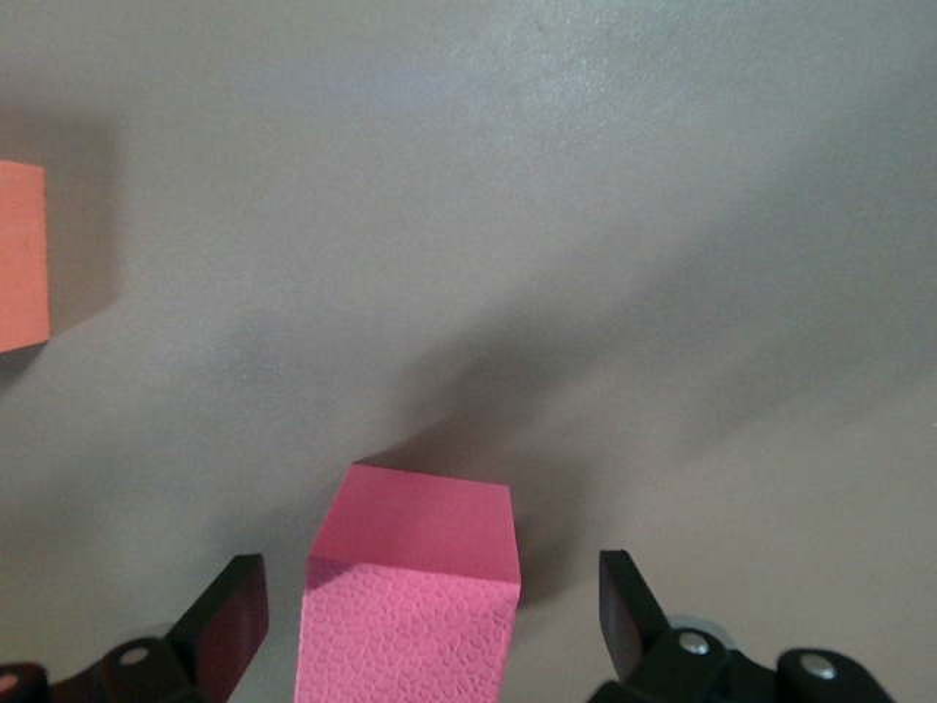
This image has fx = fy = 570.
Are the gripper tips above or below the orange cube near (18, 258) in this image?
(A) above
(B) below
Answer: (B)
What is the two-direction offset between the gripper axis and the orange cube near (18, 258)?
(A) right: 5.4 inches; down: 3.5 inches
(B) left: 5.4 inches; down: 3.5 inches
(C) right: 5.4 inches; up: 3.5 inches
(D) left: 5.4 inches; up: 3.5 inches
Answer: (D)
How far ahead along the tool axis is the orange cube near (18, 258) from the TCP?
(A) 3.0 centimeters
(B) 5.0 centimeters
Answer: (A)
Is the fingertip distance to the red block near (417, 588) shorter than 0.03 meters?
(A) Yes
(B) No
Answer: (A)
